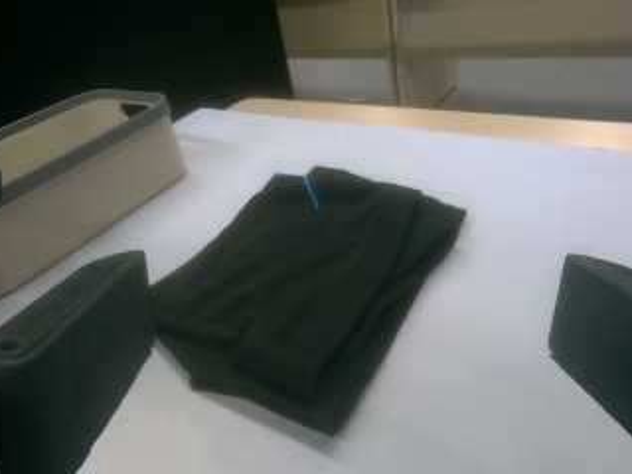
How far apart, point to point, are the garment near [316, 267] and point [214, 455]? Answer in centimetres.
about 13.3 centimetres
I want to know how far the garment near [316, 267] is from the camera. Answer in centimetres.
about 30.3 centimetres
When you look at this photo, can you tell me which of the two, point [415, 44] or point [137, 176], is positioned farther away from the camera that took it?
point [415, 44]
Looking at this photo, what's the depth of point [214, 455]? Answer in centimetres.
about 22.5 centimetres
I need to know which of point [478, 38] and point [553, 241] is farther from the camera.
point [478, 38]
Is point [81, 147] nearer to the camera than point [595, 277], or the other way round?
point [595, 277]
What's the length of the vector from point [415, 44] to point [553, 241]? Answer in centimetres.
about 160.9 centimetres
